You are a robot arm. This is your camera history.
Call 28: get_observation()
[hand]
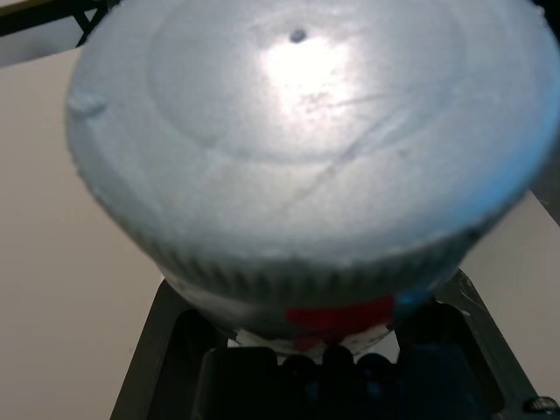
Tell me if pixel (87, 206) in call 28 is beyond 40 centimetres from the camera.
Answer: no
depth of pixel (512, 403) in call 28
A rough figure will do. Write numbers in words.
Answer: six centimetres
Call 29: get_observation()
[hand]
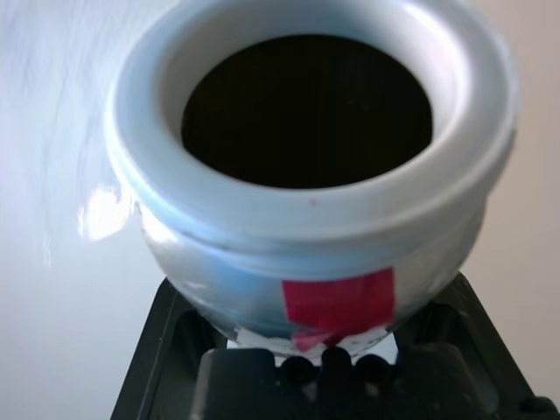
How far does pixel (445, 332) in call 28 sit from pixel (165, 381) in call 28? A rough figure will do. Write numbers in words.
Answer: seven centimetres
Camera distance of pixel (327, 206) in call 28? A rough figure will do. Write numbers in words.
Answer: four centimetres
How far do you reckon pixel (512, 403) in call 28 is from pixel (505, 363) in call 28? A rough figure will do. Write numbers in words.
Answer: one centimetre
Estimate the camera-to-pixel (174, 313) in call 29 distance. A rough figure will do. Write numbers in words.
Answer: eight centimetres
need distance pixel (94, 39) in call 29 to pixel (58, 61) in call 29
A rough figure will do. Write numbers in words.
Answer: five centimetres
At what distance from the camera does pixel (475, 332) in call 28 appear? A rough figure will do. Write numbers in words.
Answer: seven centimetres
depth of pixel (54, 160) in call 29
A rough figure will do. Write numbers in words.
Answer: thirty-six centimetres
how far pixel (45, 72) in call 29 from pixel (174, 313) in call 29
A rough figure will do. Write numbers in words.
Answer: forty centimetres
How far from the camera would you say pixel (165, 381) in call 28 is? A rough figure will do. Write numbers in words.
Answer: seven centimetres
